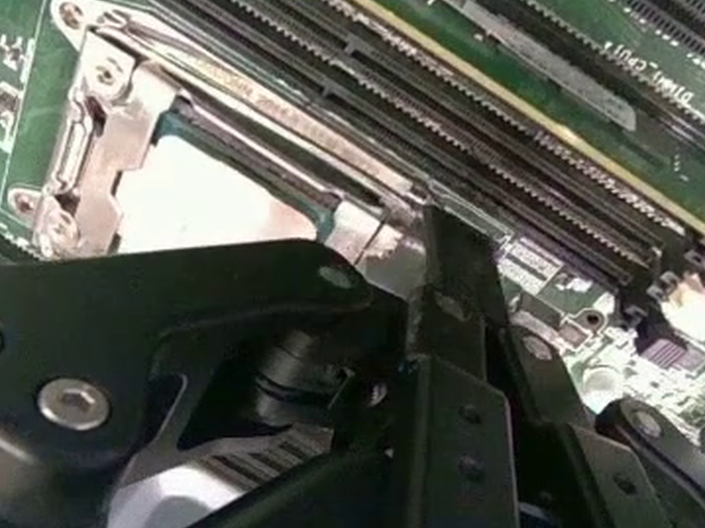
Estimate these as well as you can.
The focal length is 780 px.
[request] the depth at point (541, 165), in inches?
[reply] 5.9 inches.
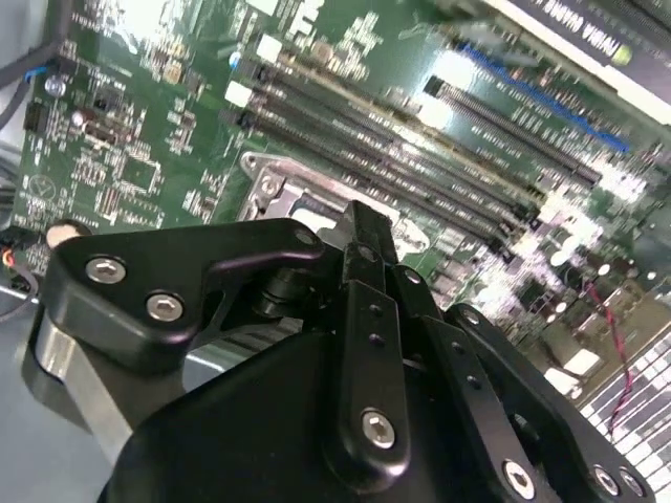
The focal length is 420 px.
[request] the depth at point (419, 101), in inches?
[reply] 7.2 inches.
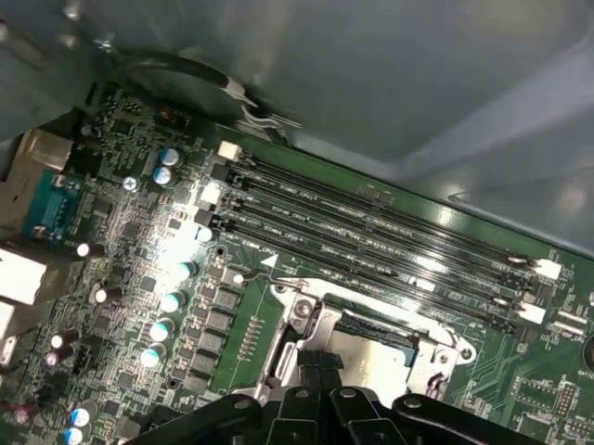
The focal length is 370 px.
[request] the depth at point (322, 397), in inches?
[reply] 4.5 inches.
